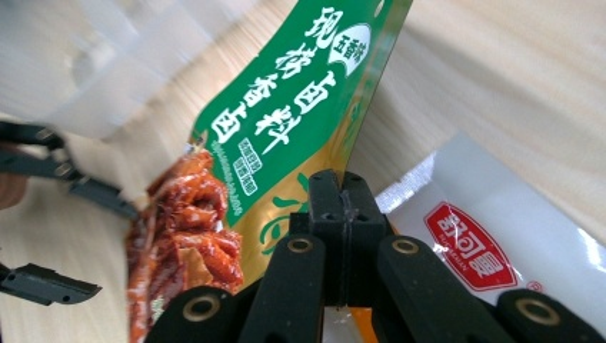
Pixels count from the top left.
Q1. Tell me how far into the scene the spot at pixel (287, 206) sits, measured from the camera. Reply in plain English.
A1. The spot at pixel (287, 206) sits 0.144 m from the camera.

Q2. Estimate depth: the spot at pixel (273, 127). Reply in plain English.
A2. The depth of the spot at pixel (273, 127) is 0.169 m.

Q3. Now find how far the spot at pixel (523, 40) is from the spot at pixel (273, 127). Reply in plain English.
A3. Taking depth into account, the spot at pixel (273, 127) and the spot at pixel (523, 40) are 0.154 m apart.

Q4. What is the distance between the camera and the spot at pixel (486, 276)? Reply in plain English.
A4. As far as I can tell, the spot at pixel (486, 276) is 0.130 m from the camera.

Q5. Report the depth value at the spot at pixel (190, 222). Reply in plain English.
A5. The spot at pixel (190, 222) has a depth from the camera of 0.181 m.

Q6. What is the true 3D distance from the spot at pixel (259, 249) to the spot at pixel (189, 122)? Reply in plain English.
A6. From the spot at pixel (259, 249) to the spot at pixel (189, 122) it is 0.140 m.

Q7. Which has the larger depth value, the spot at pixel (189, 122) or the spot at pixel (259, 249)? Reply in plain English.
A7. In terms of distance to the camera, between the spot at pixel (189, 122) and the spot at pixel (259, 249) the larger belongs to the spot at pixel (189, 122).

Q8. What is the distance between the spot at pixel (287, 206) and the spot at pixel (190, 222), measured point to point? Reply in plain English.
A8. The straight-line distance between the spot at pixel (287, 206) and the spot at pixel (190, 222) is 0.070 m.

